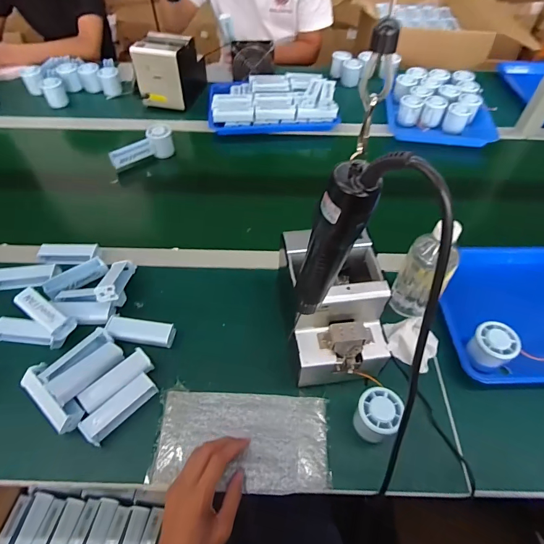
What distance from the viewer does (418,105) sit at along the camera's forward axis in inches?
36.36

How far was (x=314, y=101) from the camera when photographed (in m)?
0.911

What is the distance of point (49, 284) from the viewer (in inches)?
24.70

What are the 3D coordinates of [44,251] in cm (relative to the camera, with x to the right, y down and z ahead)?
(-42.5, -3.8, 68.1)

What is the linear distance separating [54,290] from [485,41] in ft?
4.377

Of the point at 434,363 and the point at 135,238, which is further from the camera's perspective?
the point at 135,238

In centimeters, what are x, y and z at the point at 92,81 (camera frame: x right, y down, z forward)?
(-51.8, -55.0, 104.8)

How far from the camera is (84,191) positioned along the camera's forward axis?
1.890 metres

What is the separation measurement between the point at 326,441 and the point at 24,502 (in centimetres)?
66.4

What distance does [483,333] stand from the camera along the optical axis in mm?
523

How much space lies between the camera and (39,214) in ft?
6.123

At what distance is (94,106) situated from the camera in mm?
1105

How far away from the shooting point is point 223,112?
3.001 feet

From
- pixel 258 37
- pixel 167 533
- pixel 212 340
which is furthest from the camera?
pixel 258 37

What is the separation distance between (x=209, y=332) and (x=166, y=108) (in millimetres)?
691

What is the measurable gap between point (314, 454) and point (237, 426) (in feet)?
0.362

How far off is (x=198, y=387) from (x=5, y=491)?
0.543 metres

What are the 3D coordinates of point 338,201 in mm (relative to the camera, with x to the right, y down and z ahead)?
(49, -52, 267)

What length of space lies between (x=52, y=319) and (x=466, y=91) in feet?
3.563

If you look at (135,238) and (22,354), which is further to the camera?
(135,238)

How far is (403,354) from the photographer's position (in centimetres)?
56.0

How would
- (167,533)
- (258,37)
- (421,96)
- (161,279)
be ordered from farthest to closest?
1. (258,37)
2. (421,96)
3. (161,279)
4. (167,533)

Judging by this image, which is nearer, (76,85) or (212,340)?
(212,340)
